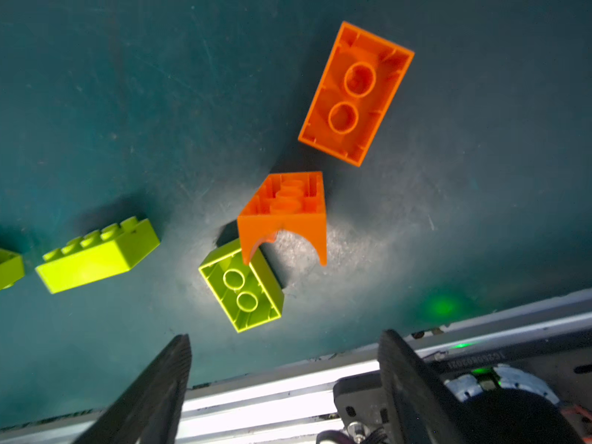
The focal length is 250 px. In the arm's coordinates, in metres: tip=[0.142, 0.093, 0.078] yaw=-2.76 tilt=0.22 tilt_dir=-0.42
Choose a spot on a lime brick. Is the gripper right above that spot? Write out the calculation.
Lime brick: at (245, 287)
Going straight down, the gripper lands at: (289, 252)
Offset right in the image ≈ -0.025 m
Offset up in the image ≈ -0.015 m
Image right, in the arm's axes = (cos(yaw), sin(yaw)) = (cos(-2.76), sin(-2.76)) = (-0.928, -0.372)
Image up, in the arm's axes = (-sin(yaw), cos(yaw)) = (0.372, -0.928)
Move = offset right × image right + offset up × image up = -0.025 × (-0.928, -0.372) + (-0.015) × (0.372, -0.928) = (0.018, 0.023) m
Goal = tip + move = (0.142, 0.093) + (0.018, 0.023) = (0.160, 0.116) m
Distance to move = √(0.018² + 0.023²) = 0.029 m
Lined up (within 0.02 m)? 0.029 ≥ 0.02, so no
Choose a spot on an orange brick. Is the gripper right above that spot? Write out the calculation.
Orange brick: at (368, 63)
Going straight down, the gripper lands at: (289, 252)
Offset right in the image ≈ 0.034 m
Offset up in the image ≈ 0.097 m
Image right, in the arm's axes = (cos(yaw), sin(yaw)) = (cos(-2.76), sin(-2.76)) = (-0.928, -0.372)
Image up, in the arm's axes = (-sin(yaw), cos(yaw)) = (0.372, -0.928)
Move = offset right × image right + offset up × image up = 0.034 × (-0.928, -0.372) + 0.097 × (0.372, -0.928) = (0.005, -0.103) m
Goal = tip + move = (0.142, 0.093) + (0.005, -0.103) = (0.147, -0.010) m
Distance to move = √(0.005² + (-0.103)²) = 0.103 m
Lined up (within 0.02 m)? 0.103 ≥ 0.02, so no
